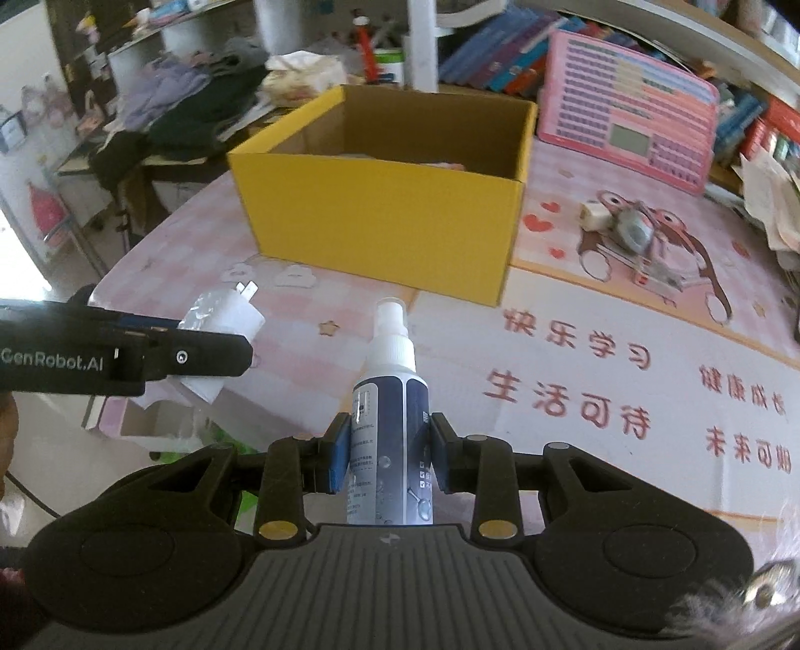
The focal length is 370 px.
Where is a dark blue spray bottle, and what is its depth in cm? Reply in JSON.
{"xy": [390, 445], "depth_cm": 11.7}
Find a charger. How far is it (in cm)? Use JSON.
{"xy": [220, 320], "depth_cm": 16.0}
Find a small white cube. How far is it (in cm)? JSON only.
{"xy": [595, 214], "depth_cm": 34.8}
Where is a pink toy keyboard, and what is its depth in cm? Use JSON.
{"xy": [628, 113], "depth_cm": 43.7}
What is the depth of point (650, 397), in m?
0.24
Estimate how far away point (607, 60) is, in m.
0.41
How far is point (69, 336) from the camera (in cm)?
7.7
